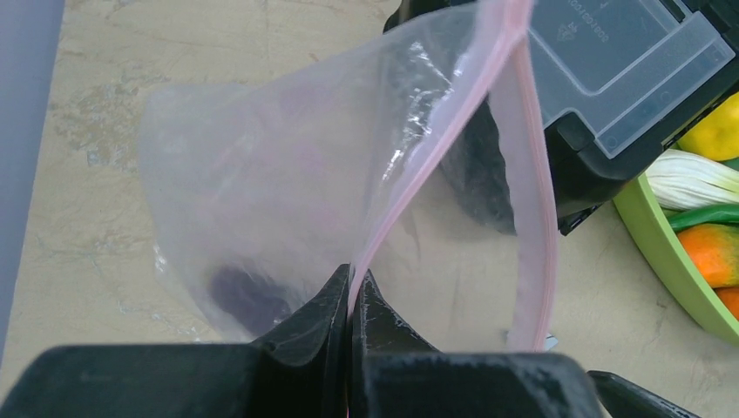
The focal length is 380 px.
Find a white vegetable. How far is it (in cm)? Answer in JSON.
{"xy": [694, 183], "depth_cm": 37.7}
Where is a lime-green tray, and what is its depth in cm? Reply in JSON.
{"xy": [640, 211], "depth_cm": 35.6}
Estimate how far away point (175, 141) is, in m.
0.399
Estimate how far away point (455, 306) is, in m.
0.380
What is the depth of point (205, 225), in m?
0.386
